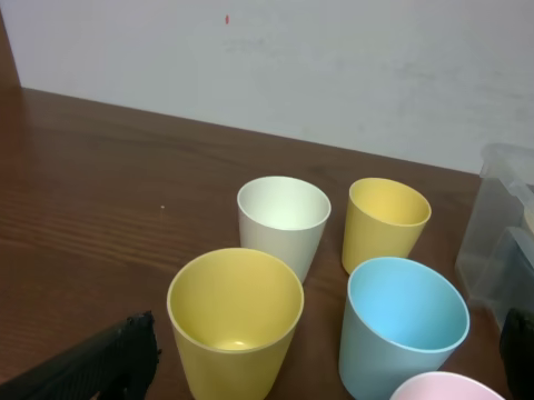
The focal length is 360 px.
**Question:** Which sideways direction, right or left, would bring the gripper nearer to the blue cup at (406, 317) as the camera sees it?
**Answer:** right

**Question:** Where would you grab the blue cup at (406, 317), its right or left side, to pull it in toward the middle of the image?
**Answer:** left

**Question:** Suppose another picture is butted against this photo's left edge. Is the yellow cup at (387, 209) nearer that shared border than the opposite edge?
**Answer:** no

